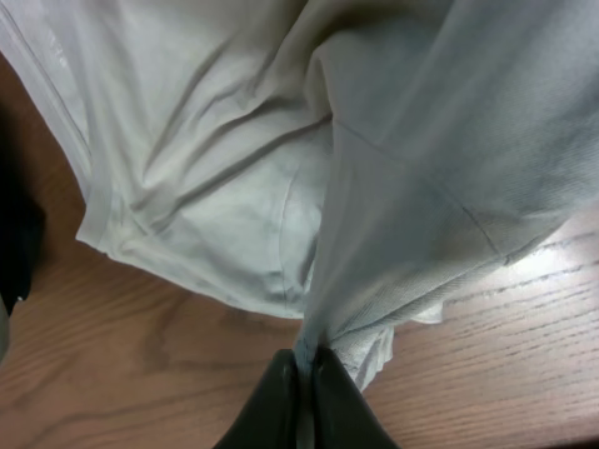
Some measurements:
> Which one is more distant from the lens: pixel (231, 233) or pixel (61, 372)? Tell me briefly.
Of pixel (231, 233) and pixel (61, 372), the more distant from the viewpoint is pixel (61, 372).
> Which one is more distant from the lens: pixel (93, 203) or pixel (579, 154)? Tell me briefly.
Of pixel (93, 203) and pixel (579, 154), the more distant from the viewpoint is pixel (93, 203).
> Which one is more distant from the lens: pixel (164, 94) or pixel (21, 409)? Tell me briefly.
Of pixel (164, 94) and pixel (21, 409), the more distant from the viewpoint is pixel (21, 409).
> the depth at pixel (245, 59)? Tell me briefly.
The depth of pixel (245, 59) is 0.188 m.
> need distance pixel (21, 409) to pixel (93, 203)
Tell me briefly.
Pixel (21, 409) and pixel (93, 203) sit about 0.300 m from each other.
